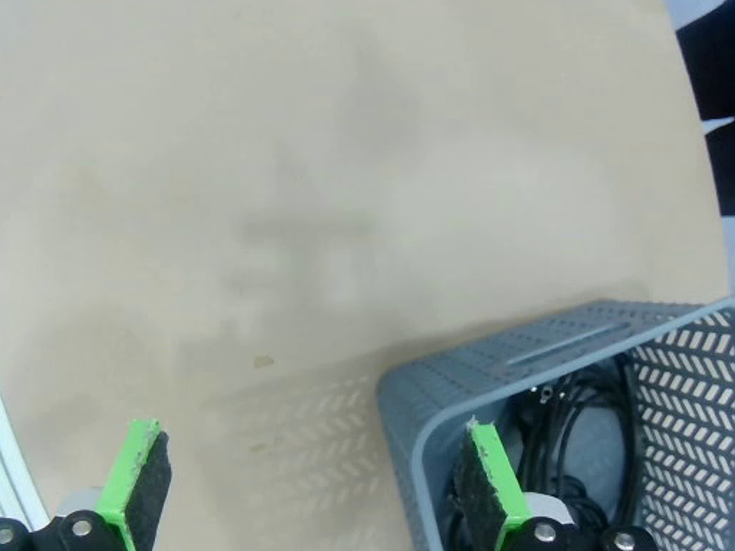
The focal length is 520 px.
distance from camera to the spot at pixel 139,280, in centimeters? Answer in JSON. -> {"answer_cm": 31.3}
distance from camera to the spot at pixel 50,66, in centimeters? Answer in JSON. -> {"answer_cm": 29.6}
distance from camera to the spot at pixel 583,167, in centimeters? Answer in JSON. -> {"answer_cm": 36.4}
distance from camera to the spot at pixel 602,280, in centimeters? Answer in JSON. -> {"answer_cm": 37.0}
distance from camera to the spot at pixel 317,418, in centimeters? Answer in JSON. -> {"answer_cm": 33.6}
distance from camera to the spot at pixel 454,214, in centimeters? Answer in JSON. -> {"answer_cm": 34.7}
